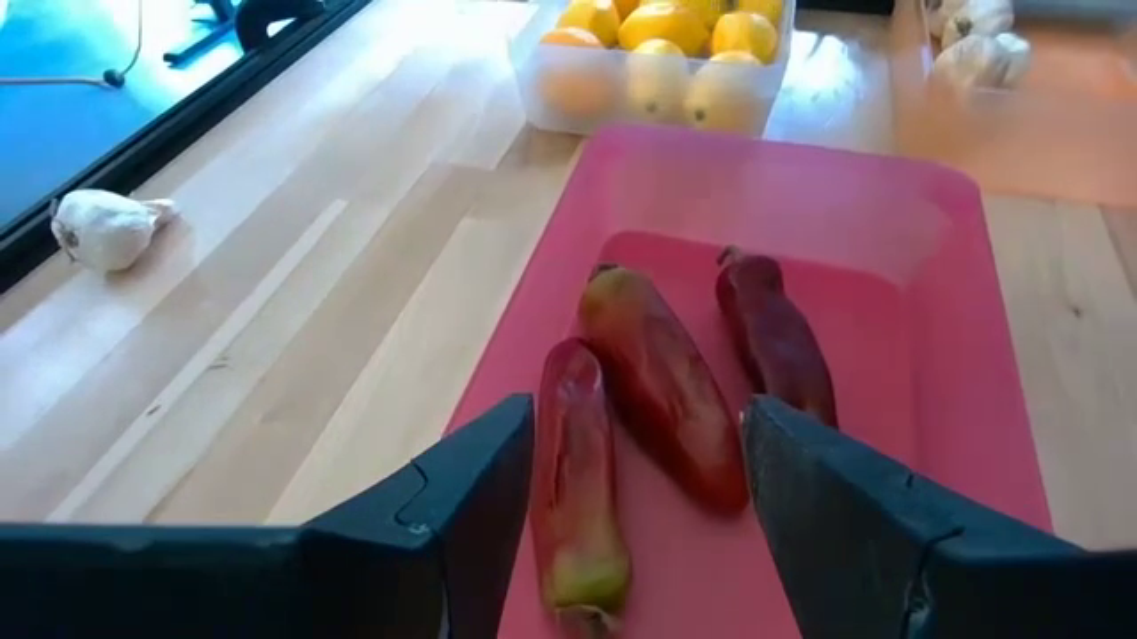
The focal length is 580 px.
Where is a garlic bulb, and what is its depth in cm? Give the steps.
Pixel: (103, 224)
Opposite edges: (105, 272), (117, 195)
Span in pixels = √((117 − 105)² + (272 − 195)²) = 78 px
Real span ≈ 4.6 cm
Depth = focal length × real span / span in pixels = 580 × 4.6 / 78 = 34.2 cm
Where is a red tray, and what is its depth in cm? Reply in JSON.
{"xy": [866, 220], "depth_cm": 30.6}
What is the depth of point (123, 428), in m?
0.280
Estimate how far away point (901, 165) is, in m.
0.281
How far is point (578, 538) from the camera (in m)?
0.206
